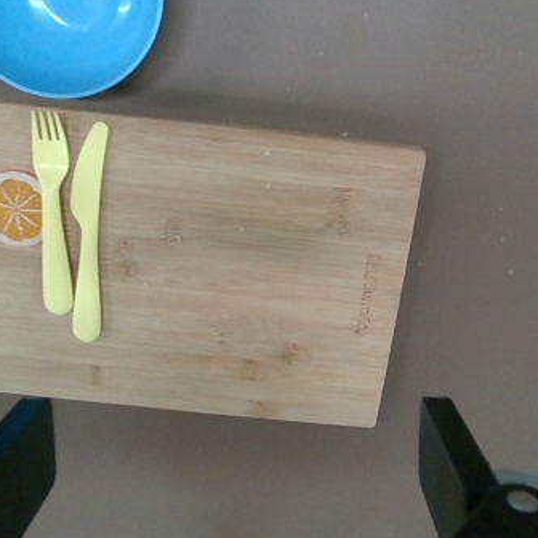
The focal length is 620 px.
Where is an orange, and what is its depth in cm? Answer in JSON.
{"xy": [10, 197], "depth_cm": 45.0}
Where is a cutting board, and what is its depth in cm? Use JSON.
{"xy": [256, 245], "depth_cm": 46.7}
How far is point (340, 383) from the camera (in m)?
0.499
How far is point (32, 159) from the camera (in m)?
0.443
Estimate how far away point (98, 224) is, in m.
0.458
